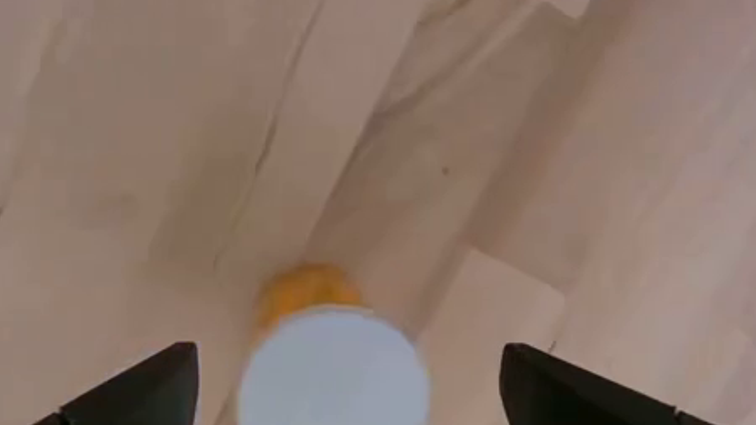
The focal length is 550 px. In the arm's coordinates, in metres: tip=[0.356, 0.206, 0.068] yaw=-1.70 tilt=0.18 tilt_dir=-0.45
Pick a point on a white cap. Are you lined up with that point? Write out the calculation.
White cap: at (330, 398)
Where the gripper would land: (352, 347)
Gap right in the picture ≈ -0.005 m
Gap up in the picture ≈ -0.012 m
Picture right, in the arm's axes = (cos(yaw), sin(yaw)) = (cos(-1.70), sin(-1.70)) = (-0.129, -0.992)
Picture up, in the arm's axes = (-sin(yaw), cos(yaw)) = (0.992, -0.129)
Move = gap right · picture right + gap up · picture up = -0.005 · (-0.129, -0.992) + (-0.012) · (0.992, -0.129) = (-0.011, 0.007) m
Target = tip + move = (0.356, 0.206) + (-0.011, 0.007) = (0.345, 0.213) m
Length of the move = √((-0.011)² + 0.007²) = 0.013 m
Lined up (within 0.02 m)? 0.013 < 0.02, so yes
